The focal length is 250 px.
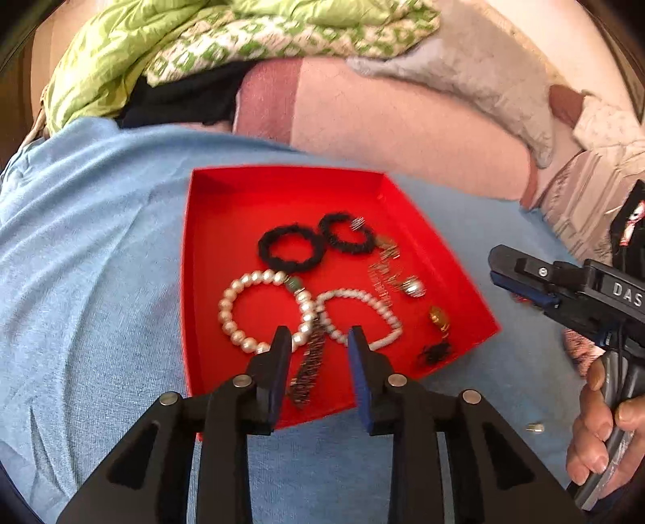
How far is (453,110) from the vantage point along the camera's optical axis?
37.6cm

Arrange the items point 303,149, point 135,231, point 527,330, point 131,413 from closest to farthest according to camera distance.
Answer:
point 131,413 → point 135,231 → point 527,330 → point 303,149

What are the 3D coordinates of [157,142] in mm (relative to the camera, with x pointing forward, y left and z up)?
(255, 226, 175)

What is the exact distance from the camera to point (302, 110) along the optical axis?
1.136 feet

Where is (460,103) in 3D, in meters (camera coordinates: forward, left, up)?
(0.375, -0.297, 0.350)

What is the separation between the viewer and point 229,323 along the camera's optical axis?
0.15m

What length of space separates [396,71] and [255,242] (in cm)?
39.2

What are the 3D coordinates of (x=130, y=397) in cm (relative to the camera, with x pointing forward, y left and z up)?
(10.5, 11.9, -8.0)

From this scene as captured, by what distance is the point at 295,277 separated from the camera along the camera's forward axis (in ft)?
0.61

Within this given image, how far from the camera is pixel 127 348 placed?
123 mm

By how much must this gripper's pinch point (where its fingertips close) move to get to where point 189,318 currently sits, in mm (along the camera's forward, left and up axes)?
(5, 80, 5)

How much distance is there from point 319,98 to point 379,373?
410 millimetres

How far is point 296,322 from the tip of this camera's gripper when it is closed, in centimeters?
4.6

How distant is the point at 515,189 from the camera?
48.4 centimetres

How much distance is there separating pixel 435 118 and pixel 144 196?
49.4 centimetres

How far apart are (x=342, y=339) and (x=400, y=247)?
0.14 meters

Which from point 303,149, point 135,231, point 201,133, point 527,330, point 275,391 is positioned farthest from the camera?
point 303,149

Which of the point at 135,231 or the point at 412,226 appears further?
the point at 412,226

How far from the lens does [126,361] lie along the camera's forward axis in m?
0.12

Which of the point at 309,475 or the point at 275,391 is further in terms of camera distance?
the point at 309,475

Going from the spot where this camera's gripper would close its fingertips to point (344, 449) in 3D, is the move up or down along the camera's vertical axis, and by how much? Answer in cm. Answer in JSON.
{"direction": "down", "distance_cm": 7.7}

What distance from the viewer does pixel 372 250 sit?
0.24 metres

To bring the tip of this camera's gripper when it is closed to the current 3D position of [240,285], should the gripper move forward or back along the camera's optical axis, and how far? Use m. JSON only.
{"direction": "forward", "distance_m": 0.043}

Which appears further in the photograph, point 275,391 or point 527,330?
point 527,330

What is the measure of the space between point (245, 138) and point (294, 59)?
16.9 centimetres

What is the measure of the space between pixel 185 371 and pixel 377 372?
0.09 metres

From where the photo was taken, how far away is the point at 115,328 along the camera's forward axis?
12.7cm
